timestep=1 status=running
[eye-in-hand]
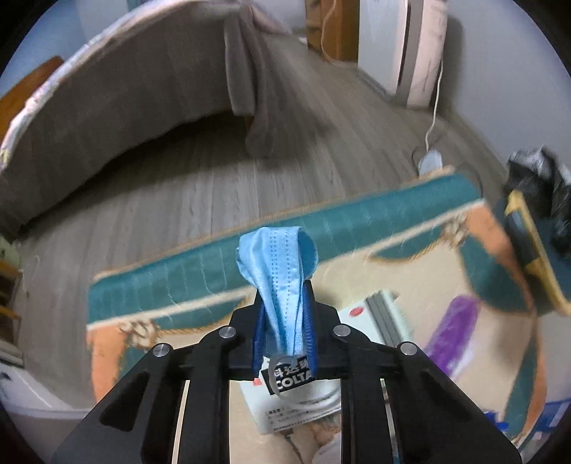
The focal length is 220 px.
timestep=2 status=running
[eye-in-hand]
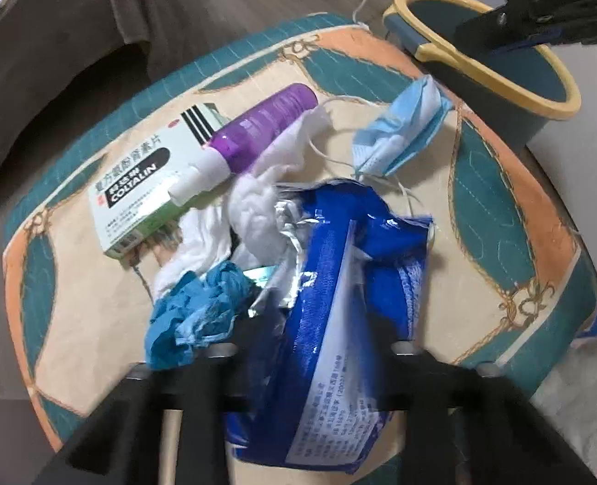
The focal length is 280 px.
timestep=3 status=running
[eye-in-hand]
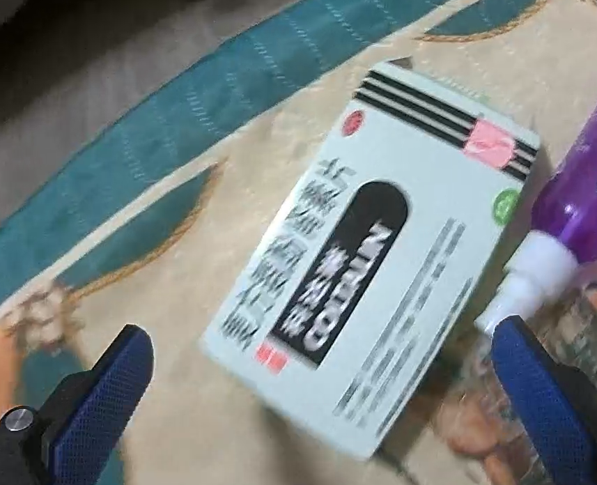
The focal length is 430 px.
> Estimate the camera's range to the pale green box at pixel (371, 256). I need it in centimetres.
13.6 centimeters
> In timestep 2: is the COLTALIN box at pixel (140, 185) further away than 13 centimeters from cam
Yes
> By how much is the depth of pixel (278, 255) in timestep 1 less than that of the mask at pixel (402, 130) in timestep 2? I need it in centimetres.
3.9 centimeters
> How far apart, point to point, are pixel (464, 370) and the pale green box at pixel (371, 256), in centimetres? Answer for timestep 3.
5.3 centimeters
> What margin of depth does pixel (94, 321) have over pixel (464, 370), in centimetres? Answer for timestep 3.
3.2 centimeters
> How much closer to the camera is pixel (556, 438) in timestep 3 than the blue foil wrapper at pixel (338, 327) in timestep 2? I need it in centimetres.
3.8 centimeters
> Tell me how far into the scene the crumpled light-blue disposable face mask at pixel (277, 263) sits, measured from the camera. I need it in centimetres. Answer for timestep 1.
11.5 centimeters
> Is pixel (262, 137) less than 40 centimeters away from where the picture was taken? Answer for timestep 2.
Yes
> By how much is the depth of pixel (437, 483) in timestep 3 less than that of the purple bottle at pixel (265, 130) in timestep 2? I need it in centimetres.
3.7 centimeters
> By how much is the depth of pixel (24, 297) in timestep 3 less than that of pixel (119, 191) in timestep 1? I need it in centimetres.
42.7 centimeters
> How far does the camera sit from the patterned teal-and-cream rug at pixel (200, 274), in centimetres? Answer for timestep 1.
17.9 centimeters
